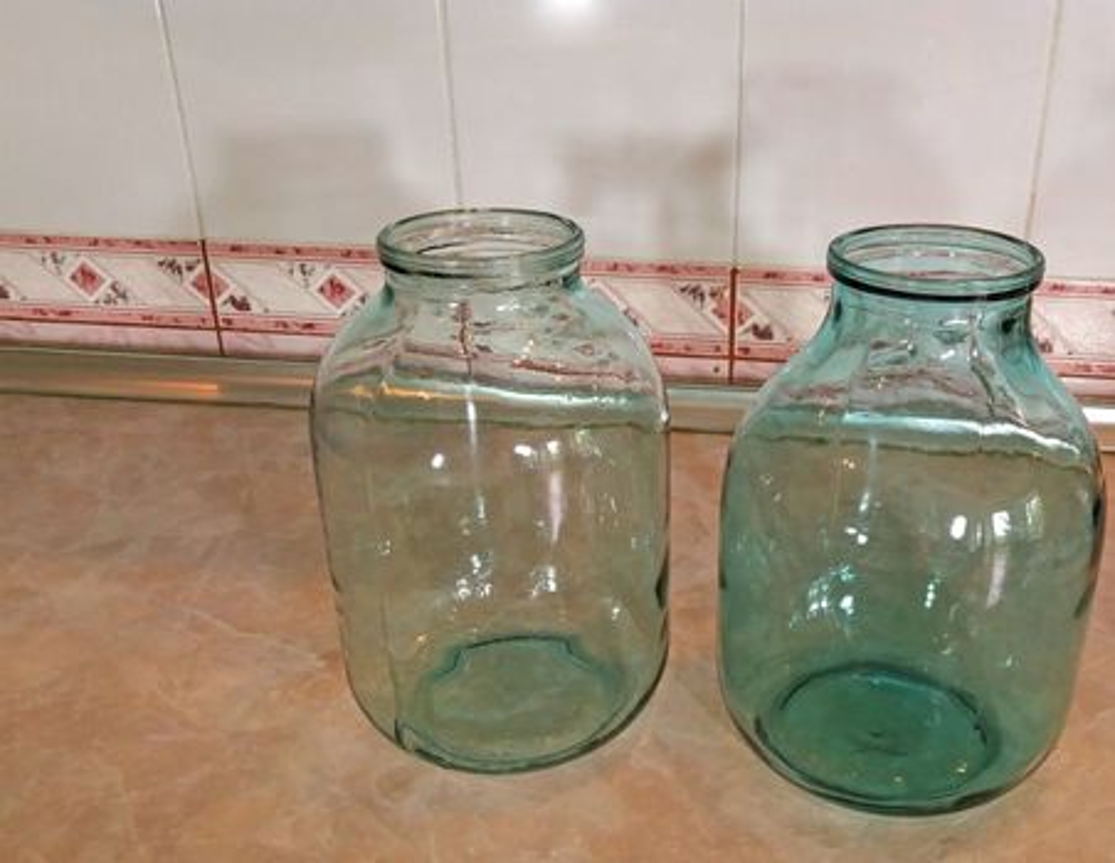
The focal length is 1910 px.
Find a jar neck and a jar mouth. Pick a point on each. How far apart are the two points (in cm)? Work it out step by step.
Jar neck: at (928, 324), depth ≈ 75.2 cm
Jar mouth: at (936, 262), depth ≈ 77.2 cm
Offset across the image ≈ 2.7 cm
Depth offset = 77.2 − 75.2 = 2.0 cm
Distance = √(offset across the image² + depth offset²) = √(2.7² + 2.0²) = 3.4 cm
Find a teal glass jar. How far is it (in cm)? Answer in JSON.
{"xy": [909, 531], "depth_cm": 86.5}
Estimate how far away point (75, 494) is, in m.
1.036
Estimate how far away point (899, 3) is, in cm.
95.1
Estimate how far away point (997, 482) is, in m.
0.829
